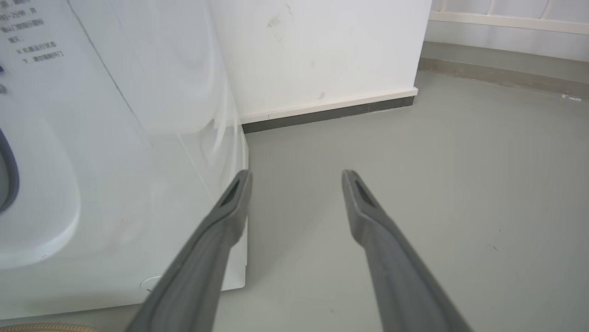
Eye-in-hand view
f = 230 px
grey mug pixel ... no grey mug in view
pixel of the white wall ... (322, 45)
point-to-point distance point (412, 67)–point (535, 84) ... 26 inches
point (489, 201) → point (109, 169) length ... 30 inches
